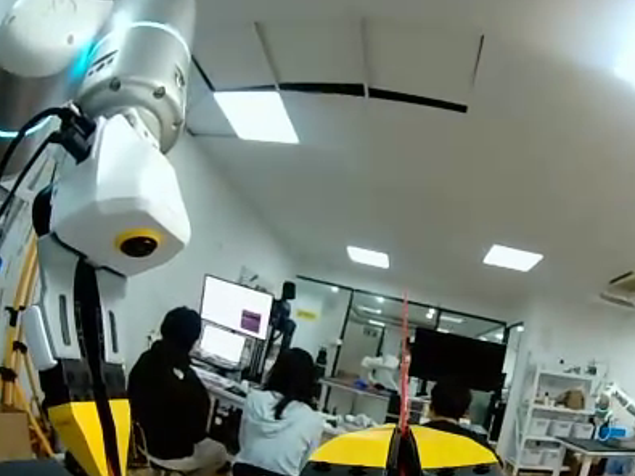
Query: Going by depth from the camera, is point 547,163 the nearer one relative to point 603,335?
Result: Yes
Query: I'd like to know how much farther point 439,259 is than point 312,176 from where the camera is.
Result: About 0.91 meters
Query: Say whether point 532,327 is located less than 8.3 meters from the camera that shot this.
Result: Yes
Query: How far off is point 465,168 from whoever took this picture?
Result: About 2.27 meters
